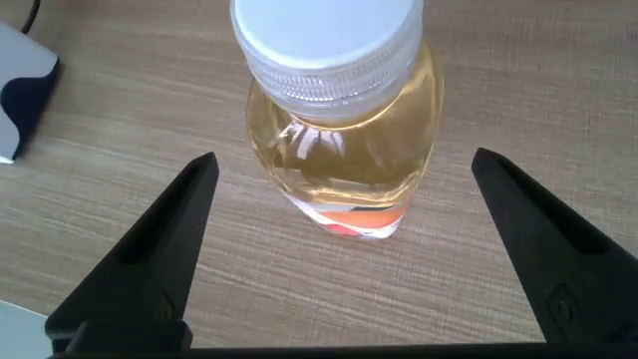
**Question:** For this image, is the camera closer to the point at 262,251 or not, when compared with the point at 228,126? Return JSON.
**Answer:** {"value": true}

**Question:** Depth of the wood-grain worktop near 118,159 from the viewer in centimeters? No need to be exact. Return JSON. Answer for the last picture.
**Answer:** {"value_cm": 27}

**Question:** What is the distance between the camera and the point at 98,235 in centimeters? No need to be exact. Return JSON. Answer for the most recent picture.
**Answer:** {"value_cm": 25}

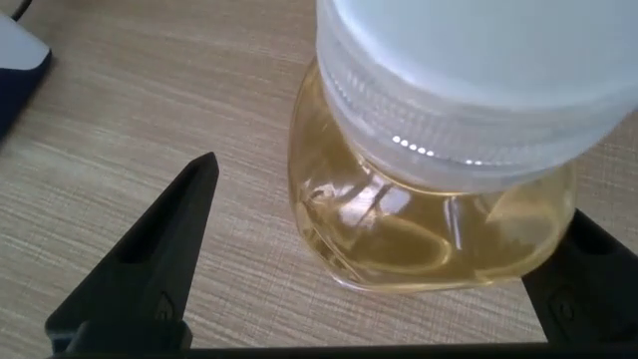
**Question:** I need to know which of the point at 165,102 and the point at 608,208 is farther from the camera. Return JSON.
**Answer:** {"value": "point at 165,102"}

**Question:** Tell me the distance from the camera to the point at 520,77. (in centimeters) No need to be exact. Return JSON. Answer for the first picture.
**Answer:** {"value_cm": 22}

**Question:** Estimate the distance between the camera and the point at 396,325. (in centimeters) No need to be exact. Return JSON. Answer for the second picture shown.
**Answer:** {"value_cm": 16}

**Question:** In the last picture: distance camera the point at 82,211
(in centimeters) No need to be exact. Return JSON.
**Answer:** {"value_cm": 22}

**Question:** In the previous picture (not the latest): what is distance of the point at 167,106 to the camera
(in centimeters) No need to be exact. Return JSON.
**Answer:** {"value_cm": 28}

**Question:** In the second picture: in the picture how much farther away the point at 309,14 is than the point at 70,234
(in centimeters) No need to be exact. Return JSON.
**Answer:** {"value_cm": 5}

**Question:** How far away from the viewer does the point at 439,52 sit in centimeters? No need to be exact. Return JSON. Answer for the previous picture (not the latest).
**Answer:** {"value_cm": 24}

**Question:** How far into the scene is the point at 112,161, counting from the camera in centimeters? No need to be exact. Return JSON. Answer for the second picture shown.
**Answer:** {"value_cm": 23}

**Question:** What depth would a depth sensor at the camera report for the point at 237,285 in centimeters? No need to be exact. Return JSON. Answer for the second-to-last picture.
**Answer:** {"value_cm": 21}

